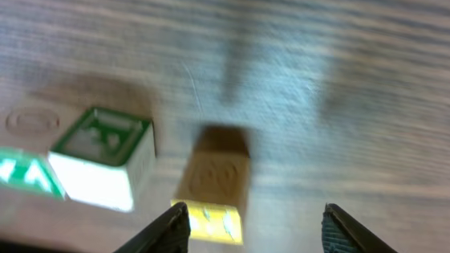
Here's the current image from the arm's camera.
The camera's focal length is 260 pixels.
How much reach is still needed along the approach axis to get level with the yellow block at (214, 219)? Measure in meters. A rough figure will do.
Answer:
About 0.01 m.
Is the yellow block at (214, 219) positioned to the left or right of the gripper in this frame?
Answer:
Left.
